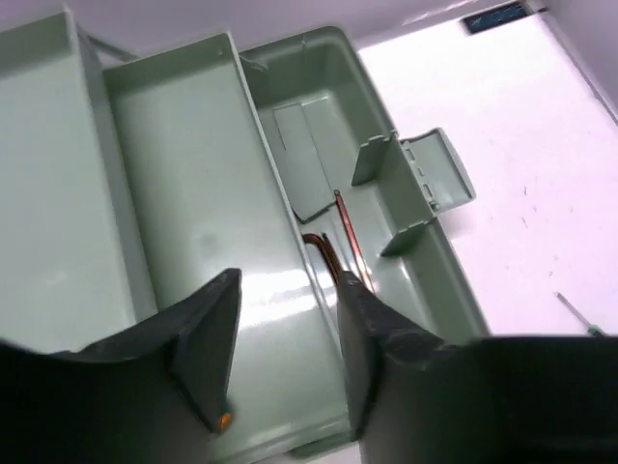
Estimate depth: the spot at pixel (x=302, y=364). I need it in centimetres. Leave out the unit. 31.0
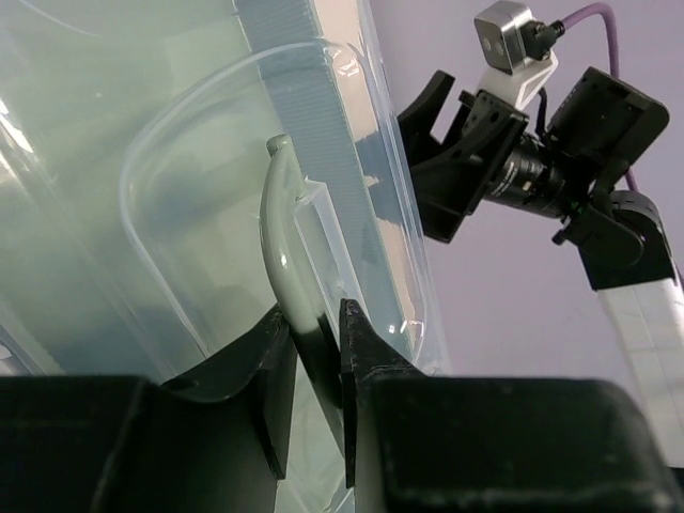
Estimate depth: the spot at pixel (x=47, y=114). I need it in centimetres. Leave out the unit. 14.0
